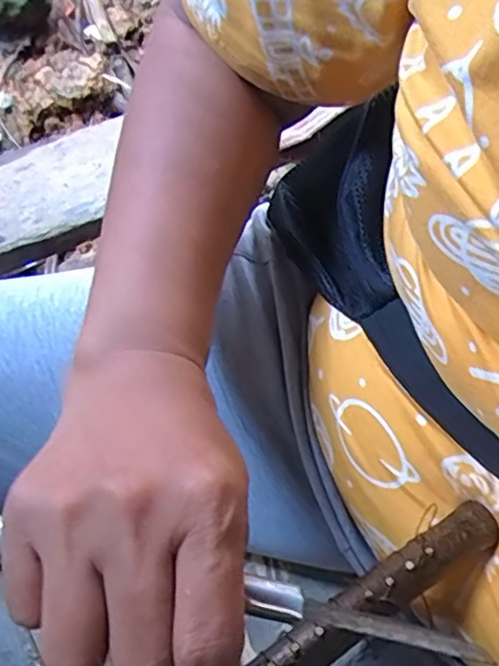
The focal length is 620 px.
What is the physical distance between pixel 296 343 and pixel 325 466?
0.240 feet

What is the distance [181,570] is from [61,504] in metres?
0.042

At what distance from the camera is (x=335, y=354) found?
327mm

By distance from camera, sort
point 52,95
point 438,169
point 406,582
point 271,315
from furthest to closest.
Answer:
point 52,95, point 271,315, point 406,582, point 438,169

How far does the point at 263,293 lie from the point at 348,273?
0.063 m

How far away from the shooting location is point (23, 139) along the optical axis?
3.729 feet

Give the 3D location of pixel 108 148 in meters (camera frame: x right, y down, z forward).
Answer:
(-0.205, -0.267, 0.888)

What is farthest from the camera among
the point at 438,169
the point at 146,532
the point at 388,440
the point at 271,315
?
the point at 271,315

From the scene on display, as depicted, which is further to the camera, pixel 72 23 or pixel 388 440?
pixel 72 23

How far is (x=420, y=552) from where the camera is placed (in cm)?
25.5

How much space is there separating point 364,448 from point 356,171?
14.7cm

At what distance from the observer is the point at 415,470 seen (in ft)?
0.948

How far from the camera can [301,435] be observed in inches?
13.65

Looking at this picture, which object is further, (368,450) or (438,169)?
(368,450)

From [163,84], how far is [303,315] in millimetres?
151

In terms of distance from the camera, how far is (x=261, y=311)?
0.371 meters

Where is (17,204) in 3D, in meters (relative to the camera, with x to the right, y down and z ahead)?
(-0.306, -0.170, 0.803)

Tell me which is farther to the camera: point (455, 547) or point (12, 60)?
point (12, 60)

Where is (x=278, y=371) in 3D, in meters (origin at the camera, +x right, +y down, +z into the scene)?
(0.017, 0.023, 0.366)

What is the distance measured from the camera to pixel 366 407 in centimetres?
30.2

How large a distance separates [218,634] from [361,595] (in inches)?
3.30

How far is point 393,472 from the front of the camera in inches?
11.54

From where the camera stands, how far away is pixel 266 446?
1.201 ft
